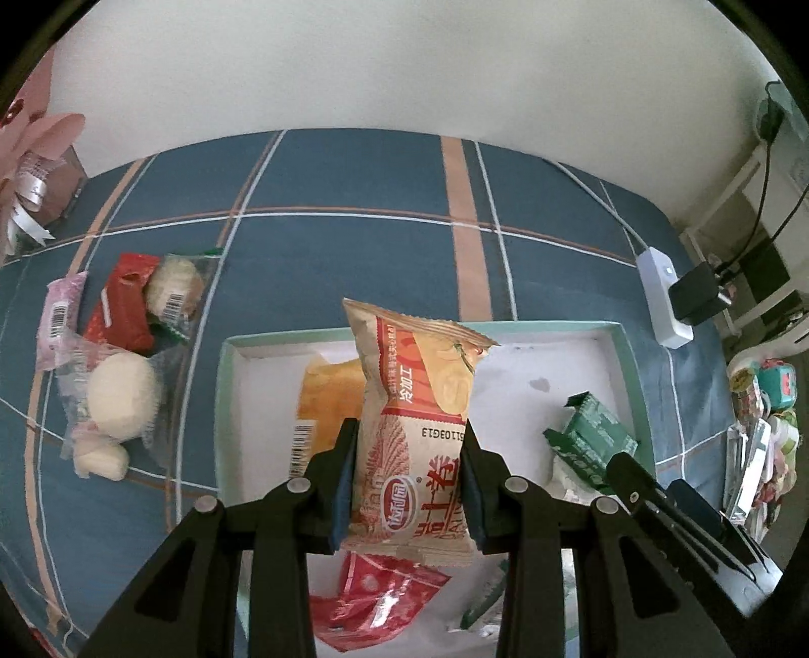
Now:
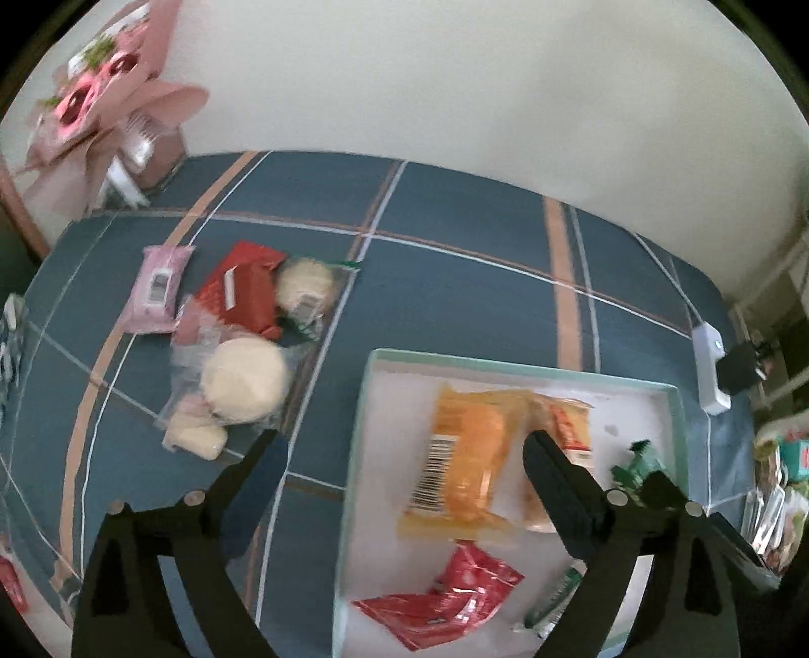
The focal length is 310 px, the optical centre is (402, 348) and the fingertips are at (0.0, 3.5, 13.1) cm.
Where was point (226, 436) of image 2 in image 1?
[126, 454]
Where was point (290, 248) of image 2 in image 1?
[166, 249]
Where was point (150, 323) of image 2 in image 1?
[57, 357]
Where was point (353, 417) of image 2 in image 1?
[214, 416]
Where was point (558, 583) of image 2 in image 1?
[492, 578]
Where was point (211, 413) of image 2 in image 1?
[100, 435]
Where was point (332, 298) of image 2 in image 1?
[199, 292]
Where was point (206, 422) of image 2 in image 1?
[98, 445]
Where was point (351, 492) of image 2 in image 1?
[223, 497]
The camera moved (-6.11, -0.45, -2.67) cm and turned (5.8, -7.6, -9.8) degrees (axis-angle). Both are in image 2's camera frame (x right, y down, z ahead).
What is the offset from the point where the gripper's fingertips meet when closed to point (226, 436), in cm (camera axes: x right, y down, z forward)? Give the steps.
Same point in image 1: (126, 454)
Lens distortion: too large to triangulate
Estimated depth ≈ 18.8 cm
Right of the camera ≈ -12.5 cm
Down from the camera ≈ 6.2 cm
Offset = (right, down, depth) - fingertips = (-12.5, 6.2, 18.8) - (0.0, 3.5, 13.1) = (-12.5, 2.7, 5.7) cm
Between the fingers? no
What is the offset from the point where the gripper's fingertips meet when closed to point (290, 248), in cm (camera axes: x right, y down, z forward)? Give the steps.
Same point in image 1: (166, 249)
Lens distortion: too large to triangulate
Estimated depth ≈ 27.4 cm
Right of the camera ≈ -10.8 cm
Down from the camera ≈ -9.6 cm
Offset = (right, down, depth) - fingertips = (-10.8, -9.6, 27.4) - (0.0, 3.5, 13.1) = (-10.8, -13.1, 14.3) cm
Between the fingers? no
